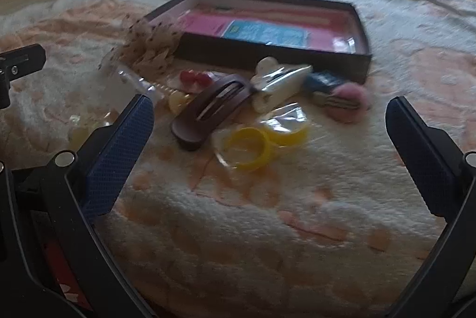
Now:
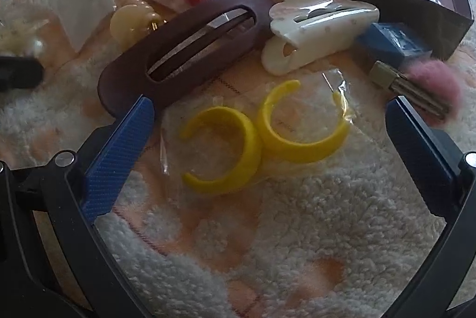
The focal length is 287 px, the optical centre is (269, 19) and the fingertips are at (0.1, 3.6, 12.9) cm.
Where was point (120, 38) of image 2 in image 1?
[175, 110]
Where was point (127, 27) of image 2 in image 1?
[177, 104]
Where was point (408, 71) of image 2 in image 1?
[332, 92]
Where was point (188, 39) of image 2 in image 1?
[210, 104]
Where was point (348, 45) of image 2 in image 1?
[298, 89]
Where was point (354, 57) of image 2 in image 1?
[302, 94]
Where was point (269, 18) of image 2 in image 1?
[251, 84]
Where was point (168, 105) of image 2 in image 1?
[214, 134]
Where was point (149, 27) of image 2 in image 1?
[187, 101]
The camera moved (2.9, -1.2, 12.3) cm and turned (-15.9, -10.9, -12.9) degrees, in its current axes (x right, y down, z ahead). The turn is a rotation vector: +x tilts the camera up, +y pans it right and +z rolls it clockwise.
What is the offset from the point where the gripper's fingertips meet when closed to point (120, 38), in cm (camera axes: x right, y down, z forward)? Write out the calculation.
Match in image 1: (175, 110)
Lens distortion: significant, but it mostly cancels in the depth
With the camera's turn undone = (175, 110) rotated by (15.9, 10.9, 12.9) degrees = (227, 11)
Parallax in x = 227 - 120 = 107 px
Pixels from centre = 227 - 269 = -42 px
Depth = (focal length × move right - pixels from centre × move ahead) / parallax = (287 × 2.9 - (-42) × 12.3) / 107 = (832.3 - (-516.6)) / 107 = 1348.9 / 107 = 12.6 cm
Right of the camera ≈ -7.3 cm
Down from the camera ≈ 0.9 cm
From the fingertips = (right, down, depth) - fingertips = (-7.3, 0.9, 12.6) - (0.1, 3.6, 12.9) = (-7.4, -2.7, -0.3) cm
Between the fingers? no
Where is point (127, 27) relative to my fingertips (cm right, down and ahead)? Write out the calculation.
Match in image 1: (177, 104)
Lens distortion: significant, but it mostly cancels in the depth
With the camera's turn undone = (177, 104) rotated by (15.9, 10.9, 12.9) degrees = (230, 6)
Parallax in x = 230 - 127 = 103 px
Pixels from centre = 230 - 269 = -39 px
Depth = (focal length × move right - pixels from centre × move ahead) / parallax = (287 × 2.9 - (-39) × 12.3) / 103 = (832.3 - (-479.7)) / 103 = 1312 / 103 = 12.7 cm
Right of the camera ≈ -6.9 cm
Down from the camera ≈ 0.4 cm
From the fingertips = (right, down, depth) - fingertips = (-6.9, 0.4, 12.7) - (0.1, 3.6, 12.9) = (-7.0, -3.2, -0.2) cm
Between the fingers? no
